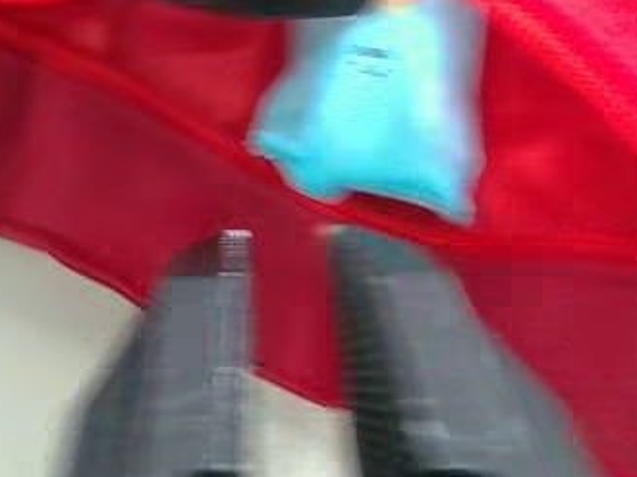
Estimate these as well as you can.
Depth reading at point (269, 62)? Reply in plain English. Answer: Depth: 5.8in.
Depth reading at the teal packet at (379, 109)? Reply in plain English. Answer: Depth: 4.9in.
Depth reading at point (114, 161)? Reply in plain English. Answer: Depth: 5.9in.
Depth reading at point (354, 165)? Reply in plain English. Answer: Depth: 5.1in.
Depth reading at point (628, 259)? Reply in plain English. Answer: Depth: 5.6in.
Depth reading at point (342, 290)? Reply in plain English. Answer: Depth: 3.3in.
